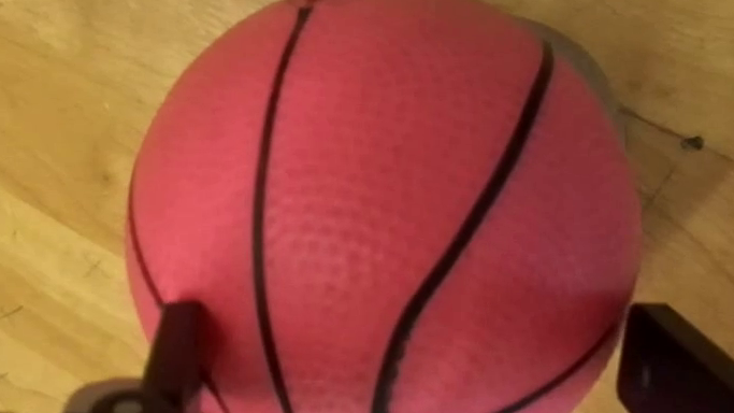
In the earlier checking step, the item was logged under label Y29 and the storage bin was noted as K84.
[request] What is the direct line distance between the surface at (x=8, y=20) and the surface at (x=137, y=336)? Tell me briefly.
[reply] Close to 0.150 m.
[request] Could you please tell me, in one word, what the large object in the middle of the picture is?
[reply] Basketball
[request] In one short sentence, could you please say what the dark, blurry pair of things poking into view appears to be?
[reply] They appear to be the fingers of the gripper.
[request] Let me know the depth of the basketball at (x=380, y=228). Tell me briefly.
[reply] The basketball at (x=380, y=228) sits about 0.137 m away.
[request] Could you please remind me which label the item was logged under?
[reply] Label Y29
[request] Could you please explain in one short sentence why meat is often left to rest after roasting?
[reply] Resting lets the juices settle back through the meat, so it stays moist when carved.
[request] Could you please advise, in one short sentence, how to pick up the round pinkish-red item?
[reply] Please hold it evenly on opposite sides with gentle pressure so that it doesn't slip or roll away.
